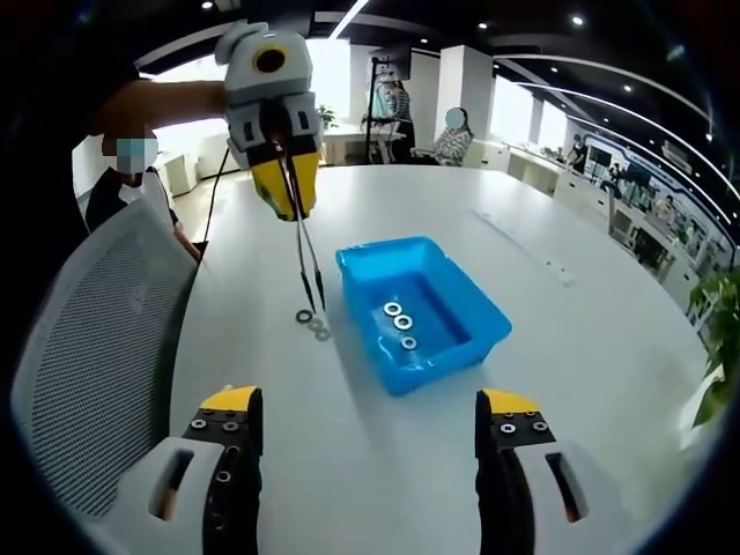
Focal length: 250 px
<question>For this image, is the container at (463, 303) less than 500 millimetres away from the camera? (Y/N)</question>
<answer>Y.</answer>
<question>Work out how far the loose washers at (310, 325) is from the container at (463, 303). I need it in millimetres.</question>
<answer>166 millimetres.</answer>
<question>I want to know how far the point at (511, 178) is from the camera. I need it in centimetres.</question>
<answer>95.6 centimetres.</answer>
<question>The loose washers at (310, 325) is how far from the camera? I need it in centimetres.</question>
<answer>25.3 centimetres.</answer>
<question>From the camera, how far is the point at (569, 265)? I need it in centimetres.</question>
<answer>38.2 centimetres.</answer>
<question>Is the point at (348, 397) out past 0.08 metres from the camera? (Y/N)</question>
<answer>Y.</answer>
